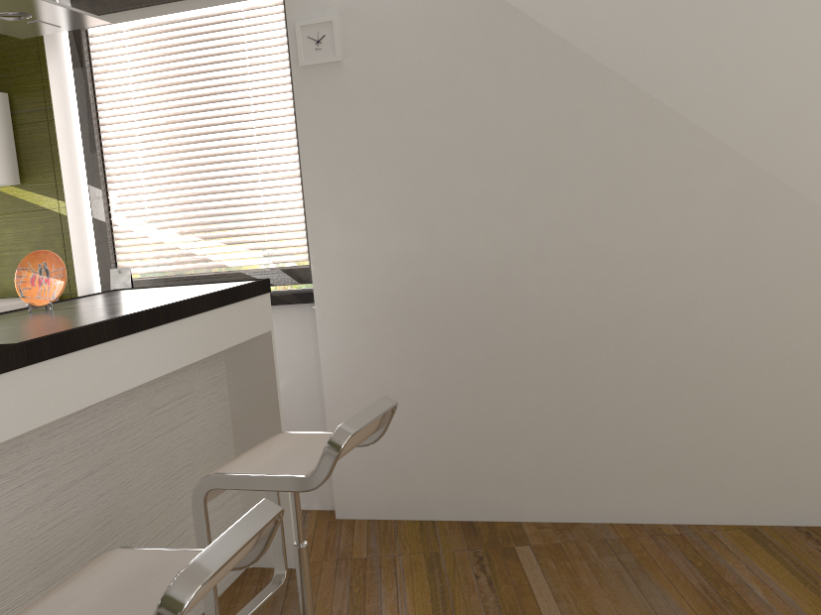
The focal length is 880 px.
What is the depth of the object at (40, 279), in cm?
279.8
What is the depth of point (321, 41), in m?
3.608
